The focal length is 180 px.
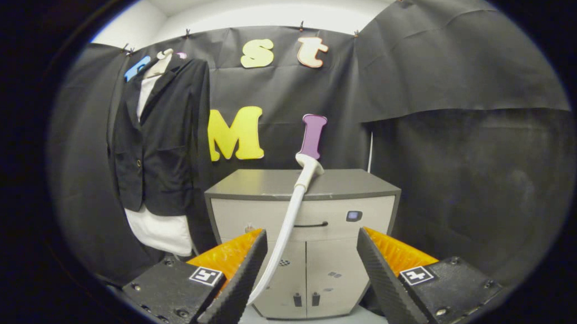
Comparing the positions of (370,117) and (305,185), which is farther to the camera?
(370,117)

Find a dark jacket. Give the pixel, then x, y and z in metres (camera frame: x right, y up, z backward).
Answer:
[163,141], at (-0.404, 0.071, -0.462)

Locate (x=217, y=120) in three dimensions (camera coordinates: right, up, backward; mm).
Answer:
(-393, 251, -897)

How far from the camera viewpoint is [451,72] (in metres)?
0.265

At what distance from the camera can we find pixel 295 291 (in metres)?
0.492

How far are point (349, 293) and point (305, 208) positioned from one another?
51.7cm

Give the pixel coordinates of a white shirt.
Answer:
(159,233)

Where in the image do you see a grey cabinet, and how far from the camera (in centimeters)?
(304, 236), 43.9 centimeters

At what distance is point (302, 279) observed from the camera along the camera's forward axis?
1.562 feet

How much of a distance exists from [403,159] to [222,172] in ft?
2.941

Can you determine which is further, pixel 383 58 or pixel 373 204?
pixel 383 58

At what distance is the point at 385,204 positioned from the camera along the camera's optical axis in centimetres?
41.0

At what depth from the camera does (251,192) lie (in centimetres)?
44.0

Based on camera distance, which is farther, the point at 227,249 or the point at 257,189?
the point at 257,189

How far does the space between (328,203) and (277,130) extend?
632mm

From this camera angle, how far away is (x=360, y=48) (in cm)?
81.2

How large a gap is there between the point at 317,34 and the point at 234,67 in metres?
0.590

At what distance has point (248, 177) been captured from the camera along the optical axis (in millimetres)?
604

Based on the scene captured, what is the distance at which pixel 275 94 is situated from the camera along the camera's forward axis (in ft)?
3.022

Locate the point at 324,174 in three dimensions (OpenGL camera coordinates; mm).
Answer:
(124, -51, -608)
